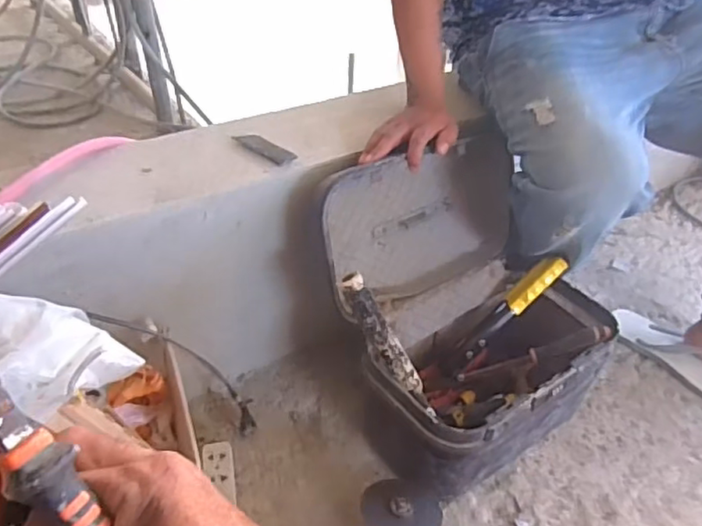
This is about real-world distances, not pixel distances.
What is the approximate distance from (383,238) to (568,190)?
260 millimetres

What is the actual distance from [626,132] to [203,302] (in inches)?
23.16

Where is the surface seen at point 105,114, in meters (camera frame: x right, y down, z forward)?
(-0.623, -0.378, 1.555)

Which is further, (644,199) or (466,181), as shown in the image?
(466,181)

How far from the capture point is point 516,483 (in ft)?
2.77

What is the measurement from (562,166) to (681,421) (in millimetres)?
468

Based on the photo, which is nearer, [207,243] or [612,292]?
[207,243]

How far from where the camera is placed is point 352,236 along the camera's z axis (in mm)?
843

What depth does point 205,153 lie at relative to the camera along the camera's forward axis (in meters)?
0.79

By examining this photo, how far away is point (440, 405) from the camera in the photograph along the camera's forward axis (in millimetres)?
891

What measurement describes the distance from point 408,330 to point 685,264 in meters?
0.71

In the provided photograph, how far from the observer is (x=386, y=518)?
70.2cm

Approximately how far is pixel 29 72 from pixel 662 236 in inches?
64.75

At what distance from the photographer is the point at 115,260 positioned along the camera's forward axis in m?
0.71

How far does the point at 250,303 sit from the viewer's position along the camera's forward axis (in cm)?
89.3

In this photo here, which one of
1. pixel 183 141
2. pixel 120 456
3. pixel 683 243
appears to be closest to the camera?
pixel 120 456

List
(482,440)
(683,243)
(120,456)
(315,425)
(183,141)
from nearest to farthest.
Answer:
(120,456), (482,440), (183,141), (315,425), (683,243)

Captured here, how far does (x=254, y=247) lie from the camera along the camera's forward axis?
32.73 inches

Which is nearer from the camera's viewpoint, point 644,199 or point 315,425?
point 644,199

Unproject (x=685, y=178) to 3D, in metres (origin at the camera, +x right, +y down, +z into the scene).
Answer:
(0.801, -0.203, 1.453)

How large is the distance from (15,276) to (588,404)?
82.1 centimetres

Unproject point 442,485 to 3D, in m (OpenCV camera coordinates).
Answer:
(0.117, 0.285, 0.776)

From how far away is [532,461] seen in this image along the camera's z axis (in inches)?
34.45
